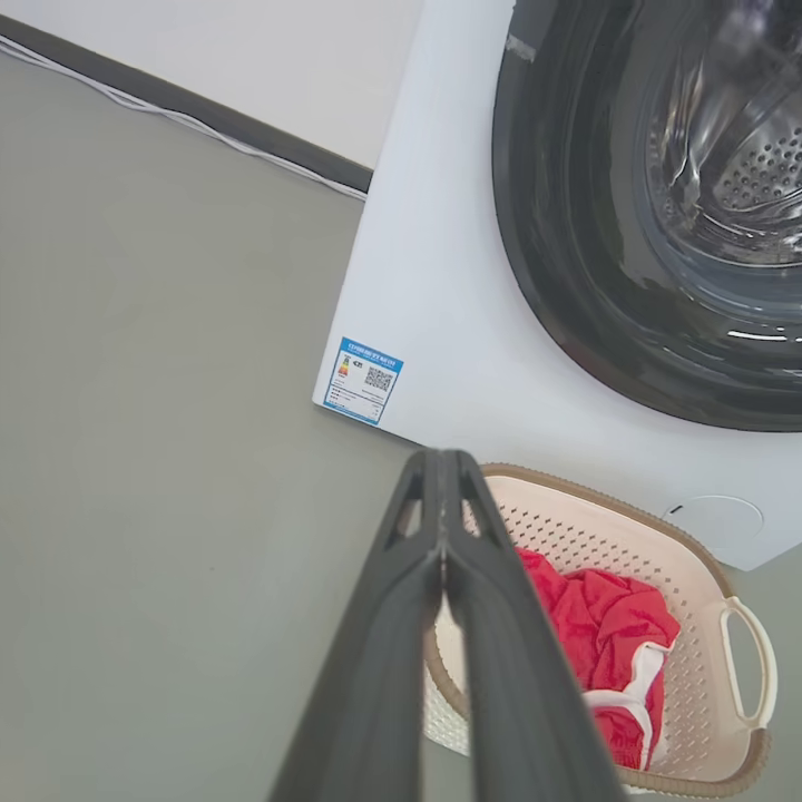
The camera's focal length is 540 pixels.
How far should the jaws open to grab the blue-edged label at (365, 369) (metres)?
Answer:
0.070
